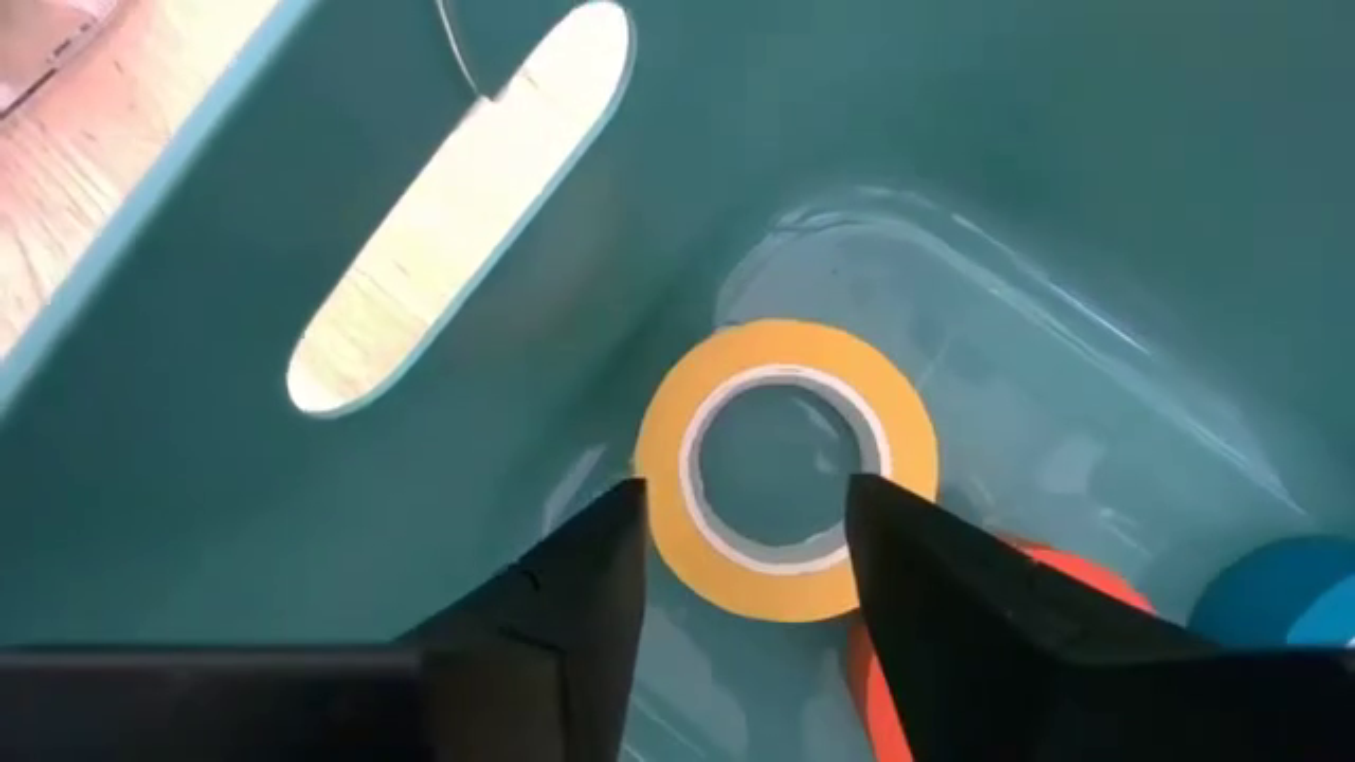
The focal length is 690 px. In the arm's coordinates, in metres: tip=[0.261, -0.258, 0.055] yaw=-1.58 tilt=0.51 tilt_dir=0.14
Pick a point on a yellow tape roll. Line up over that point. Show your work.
Yellow tape roll: at (788, 466)
Going straight down, the gripper lands at: (743, 496)
Offset right in the image ≈ 0.010 m
Offset up in the image ≈ 0.007 m
Image right, in the arm's axes = (cos(yaw), sin(yaw)) = (cos(-1.58), sin(-1.58)) = (-0.009, -1.000)
Image up, in the arm's axes = (-sin(yaw), cos(yaw)) = (1.000, -0.009)
Move = offset right · image right + offset up · image up = 0.010 · (-0.009, -1.000) + 0.007 · (1.000, -0.009) = (0.007, -0.010) m
New position = tip + move = (0.261, -0.258) + (0.007, -0.010) = (0.268, -0.268) m
Length of the move = √(0.007² + (-0.010)²) = 0.012 m
Lined up before moving (within 0.02 m)? 0.012 < 0.02, so yes
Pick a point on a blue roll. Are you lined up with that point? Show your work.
Blue roll: at (1292, 604)
Going straight down, the gripper lands at: (743, 496)
Offset right in the image ≈ 0.111 m
Offset up in the image ≈ -0.021 m
Image right, in the arm's axes = (cos(yaw), sin(yaw)) = (cos(-1.58), sin(-1.58)) = (-0.009, -1.000)
Image up, in the arm's axes = (-sin(yaw), cos(yaw)) = (1.000, -0.009)
Move = offset right · image right + offset up · image up = 0.111 · (-0.009, -1.000) + (-0.021) · (1.000, -0.009) = (-0.022, -0.111) m
New position = tip + move = (0.261, -0.258) + (-0.022, -0.111) = (0.239, -0.369) m
Length of the move = √((-0.022)² + (-0.111)²) = 0.113 m
Lined up (within 0.02 m)? 0.113 ≥ 0.02, so no
